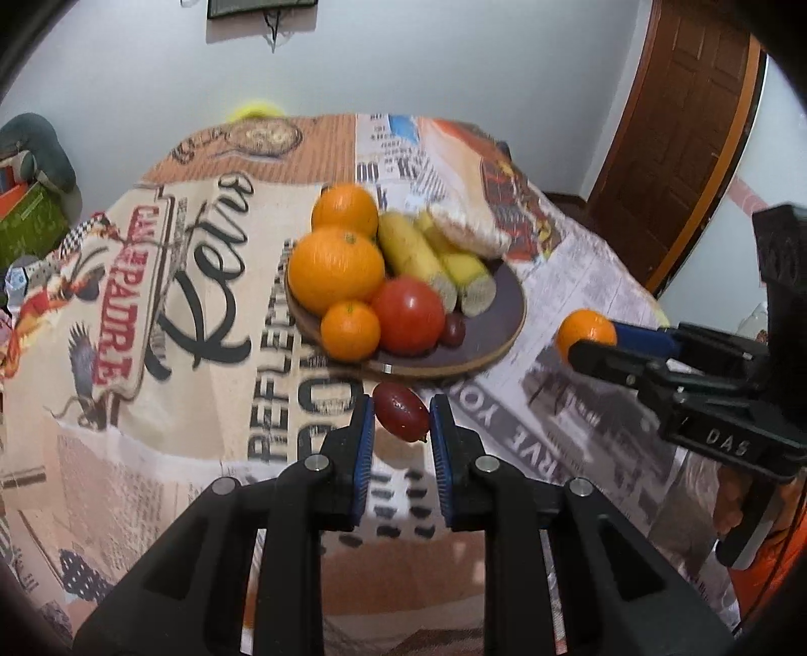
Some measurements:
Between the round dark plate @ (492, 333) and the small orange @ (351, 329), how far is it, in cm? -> approx 10.9cm
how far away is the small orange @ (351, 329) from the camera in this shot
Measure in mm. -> The small orange @ (351, 329) sits about 165mm away.
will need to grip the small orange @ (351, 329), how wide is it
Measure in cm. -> roughly 3.3cm
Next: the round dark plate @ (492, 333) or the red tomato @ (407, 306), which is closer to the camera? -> The red tomato is nearer.
